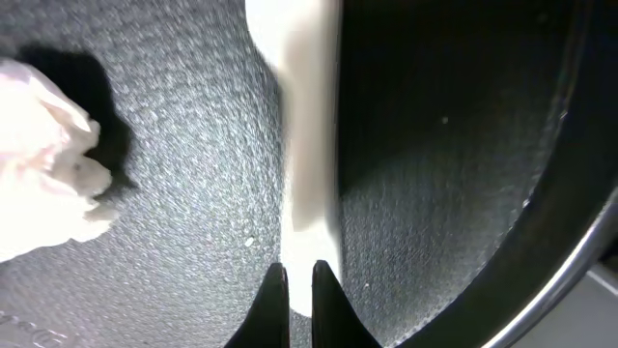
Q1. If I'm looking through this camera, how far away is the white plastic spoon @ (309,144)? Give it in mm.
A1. 99

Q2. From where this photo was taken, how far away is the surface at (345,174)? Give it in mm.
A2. 103

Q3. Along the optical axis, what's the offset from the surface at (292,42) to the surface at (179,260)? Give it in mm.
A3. 39

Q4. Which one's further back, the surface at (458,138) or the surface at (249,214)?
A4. surface at (249,214)

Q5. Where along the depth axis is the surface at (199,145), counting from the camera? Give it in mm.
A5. 103

